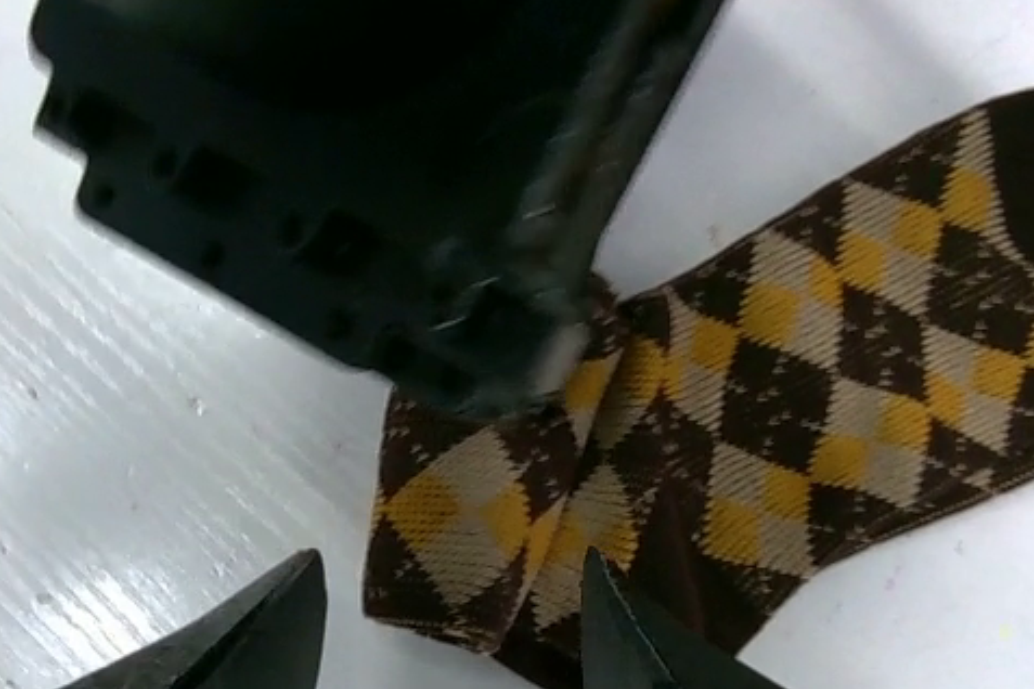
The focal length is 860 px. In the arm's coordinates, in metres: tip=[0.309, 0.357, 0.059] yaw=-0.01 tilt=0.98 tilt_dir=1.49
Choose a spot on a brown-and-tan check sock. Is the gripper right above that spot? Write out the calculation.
Brown-and-tan check sock: pixel (935, 330)
Going straight down, the gripper lands at: (444, 575)
Gap right in the image ≈ 0.121 m
Gap up in the image ≈ 0.059 m
Image right, in the arm's axes = (cos(yaw), sin(yaw)) = (cos(-0.01), sin(-0.01)) = (1.000, -0.010)
Image up, in the arm's axes = (-sin(yaw), cos(yaw)) = (0.010, 1.000)
Move = gap right × image right + gap up × image up = 0.121 × (1.000, -0.010) + 0.059 × (0.010, 1.000) = (0.122, 0.058) m
New position = tip + move = (0.309, 0.357) + (0.122, 0.058) = (0.431, 0.415) m
Length of the move = √(0.122² + 0.058²) = 0.135 m
Lined up (within 0.02 m)? 0.135 ≥ 0.02, so no
